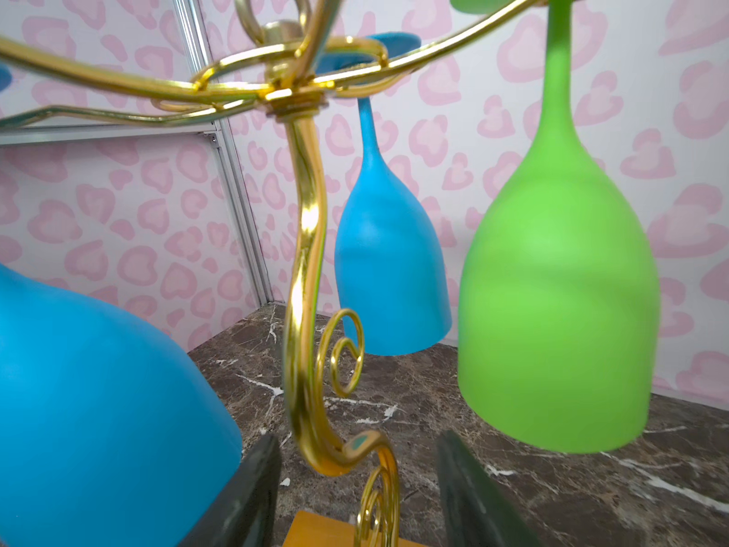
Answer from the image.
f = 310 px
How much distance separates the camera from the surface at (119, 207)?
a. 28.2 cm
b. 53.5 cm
b
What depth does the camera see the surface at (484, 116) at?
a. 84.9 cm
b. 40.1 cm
b
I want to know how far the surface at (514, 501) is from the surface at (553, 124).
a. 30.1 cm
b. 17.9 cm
a
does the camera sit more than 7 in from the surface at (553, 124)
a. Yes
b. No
b
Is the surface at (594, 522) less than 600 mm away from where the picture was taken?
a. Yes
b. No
a
